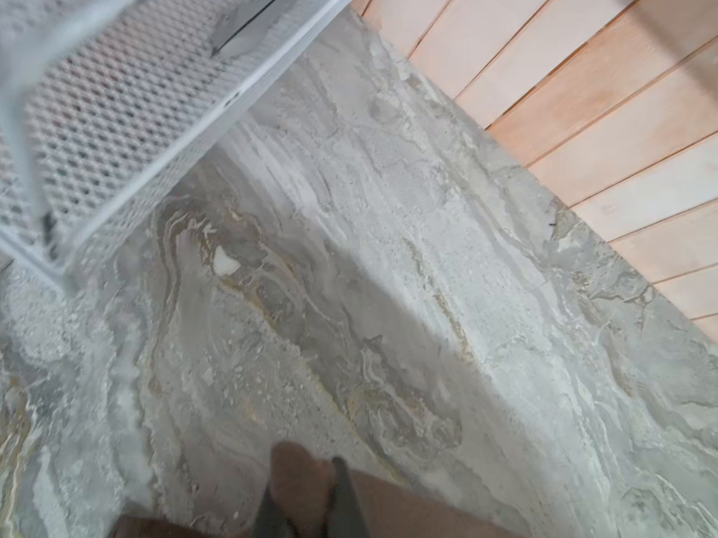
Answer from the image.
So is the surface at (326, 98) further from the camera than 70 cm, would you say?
No
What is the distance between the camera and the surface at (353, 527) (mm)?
Approximately 74 mm
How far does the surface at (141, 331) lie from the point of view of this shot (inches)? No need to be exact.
Approximately 10 in
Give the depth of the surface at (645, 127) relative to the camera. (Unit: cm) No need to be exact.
Approximately 43 cm
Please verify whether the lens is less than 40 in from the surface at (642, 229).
Yes
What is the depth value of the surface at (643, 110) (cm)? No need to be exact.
Approximately 43 cm
